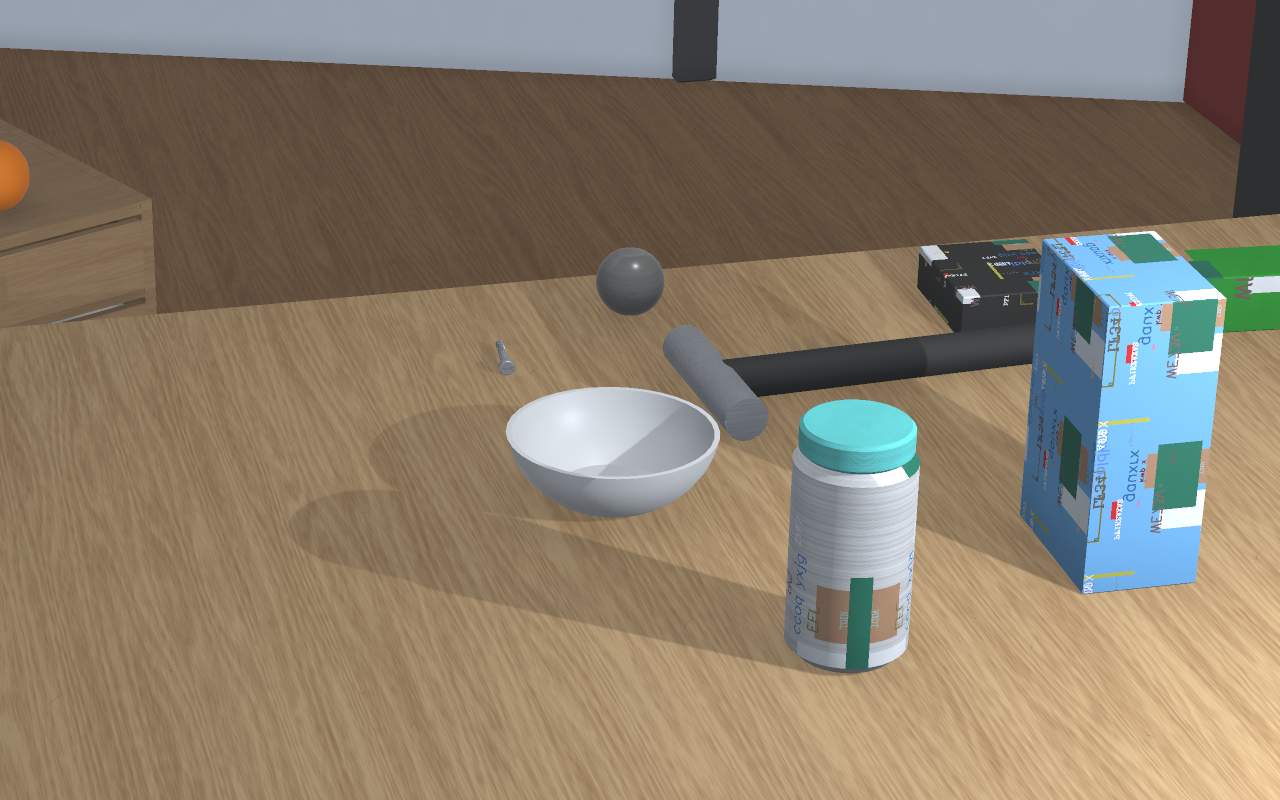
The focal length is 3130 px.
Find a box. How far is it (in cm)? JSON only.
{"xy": [981, 283], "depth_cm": 194.3}
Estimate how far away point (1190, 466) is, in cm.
162.1
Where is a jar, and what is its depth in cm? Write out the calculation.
Pixel: (851, 536)
Edge pixels: (846, 672), (859, 400)
Apparent size = √((859 − 846)² + (672 − 400)²) = 272 px
Physical size ≈ 13.5 cm
Distance = focal length × physical size ÷ apparent size = 3130 × 13.5 ÷ 272 = 155.3 cm
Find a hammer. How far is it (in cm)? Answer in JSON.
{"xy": [831, 367], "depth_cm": 184.9}
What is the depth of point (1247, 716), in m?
1.528
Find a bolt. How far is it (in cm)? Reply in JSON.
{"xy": [504, 362], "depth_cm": 186.9}
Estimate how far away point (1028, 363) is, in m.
1.896
